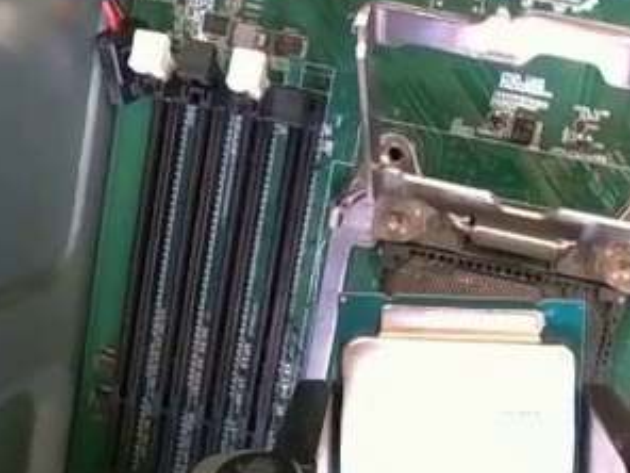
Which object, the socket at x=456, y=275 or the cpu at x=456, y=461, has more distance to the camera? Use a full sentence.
In this photo, of the socket at x=456, y=275 and the cpu at x=456, y=461, the more distant one is the socket.
